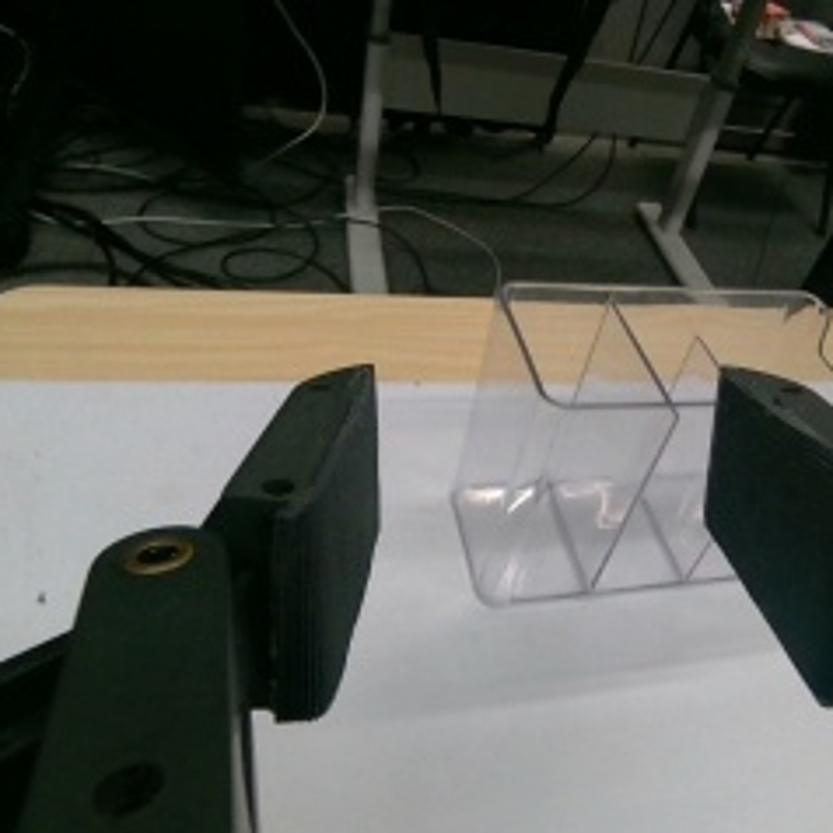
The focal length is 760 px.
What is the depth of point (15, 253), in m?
1.332
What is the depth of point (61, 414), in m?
0.308
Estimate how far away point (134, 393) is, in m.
0.324
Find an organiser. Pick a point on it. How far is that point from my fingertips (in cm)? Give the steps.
Where the fingertips would meet: pixel (564, 433), depth: about 11.2 cm
Organiser: pixel (582, 474), depth: about 25.4 cm
Forward = object depth - fingertip depth = 25.4 - 11.2 = 14.2 cm
Right of the fingertips: about 1.9 cm
Down from the fingertips: about 1.6 cm
Straight-line distance = sqrt(forward^2 + right^2 + down^2) = sqrt(14.2^2 + 1.9^2 + 1.6^2) = 14.4 cm
